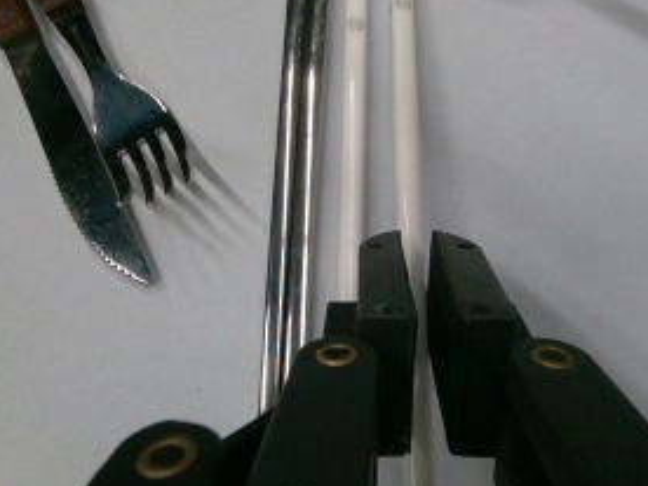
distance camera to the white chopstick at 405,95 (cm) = 14.8
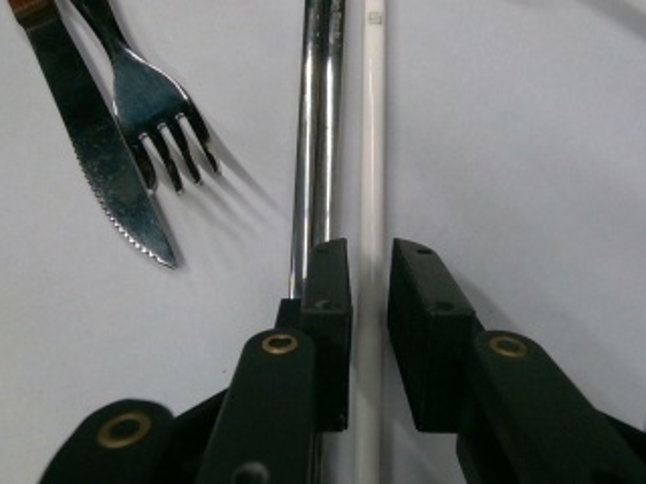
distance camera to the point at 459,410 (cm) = 7.2
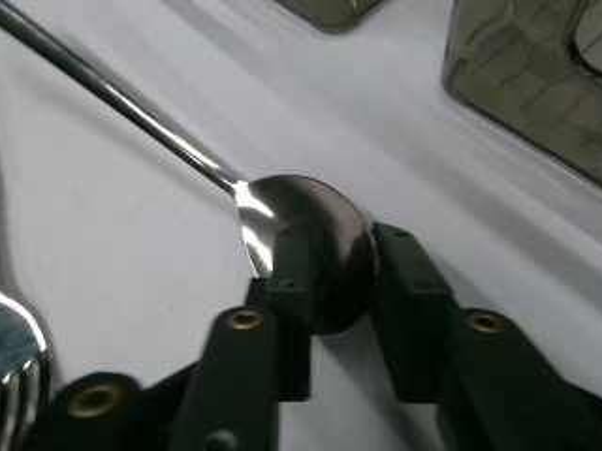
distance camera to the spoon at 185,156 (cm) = 14.1
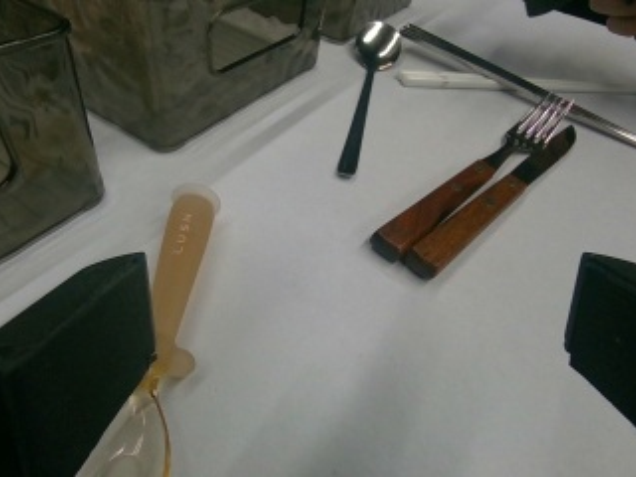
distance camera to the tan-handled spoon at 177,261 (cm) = 16.3
